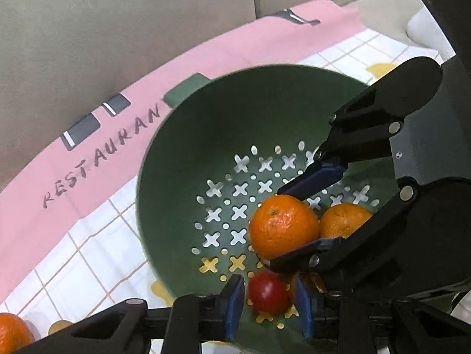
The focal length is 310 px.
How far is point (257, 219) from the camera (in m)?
0.200
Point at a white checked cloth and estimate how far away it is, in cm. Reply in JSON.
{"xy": [72, 262], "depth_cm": 21.6}
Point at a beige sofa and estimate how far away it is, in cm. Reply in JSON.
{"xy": [102, 11], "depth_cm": 24.6}
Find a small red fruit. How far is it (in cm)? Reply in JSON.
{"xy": [269, 293], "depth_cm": 18.6}
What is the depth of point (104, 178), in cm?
25.3
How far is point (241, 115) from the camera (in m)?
0.232
